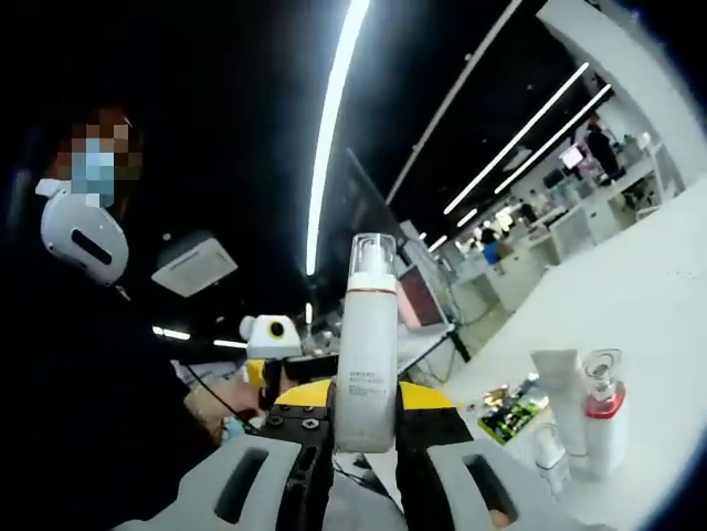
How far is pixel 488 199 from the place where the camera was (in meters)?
5.117

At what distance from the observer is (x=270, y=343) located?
29.2 cm

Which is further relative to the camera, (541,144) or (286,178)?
(541,144)

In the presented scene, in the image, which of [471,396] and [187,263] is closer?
[471,396]

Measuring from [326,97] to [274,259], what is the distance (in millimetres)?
3023

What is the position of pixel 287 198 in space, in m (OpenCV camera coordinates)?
(-1.046, -1.004, 2.819)

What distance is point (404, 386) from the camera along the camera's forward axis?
100mm

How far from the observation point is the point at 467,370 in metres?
0.635

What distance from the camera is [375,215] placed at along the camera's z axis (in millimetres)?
711

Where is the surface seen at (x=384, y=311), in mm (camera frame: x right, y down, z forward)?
(8, 18, 114)

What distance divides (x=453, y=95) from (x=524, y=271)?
2.332 m

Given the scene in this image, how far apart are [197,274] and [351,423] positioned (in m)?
3.254

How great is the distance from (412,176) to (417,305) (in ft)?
11.587

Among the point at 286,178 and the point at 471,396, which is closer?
the point at 471,396

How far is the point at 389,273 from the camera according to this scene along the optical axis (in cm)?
12.6

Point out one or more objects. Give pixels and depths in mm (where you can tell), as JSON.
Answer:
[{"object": "tube", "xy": [562, 399]}, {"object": "person", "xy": [78, 366]}, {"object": "small bottle", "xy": [546, 448]}, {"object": "tall white pump bottle", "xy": [368, 353], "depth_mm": 101}, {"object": "red-collared bottle", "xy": [604, 418]}]

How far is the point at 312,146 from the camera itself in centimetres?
225.3

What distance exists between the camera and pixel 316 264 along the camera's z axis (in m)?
4.891
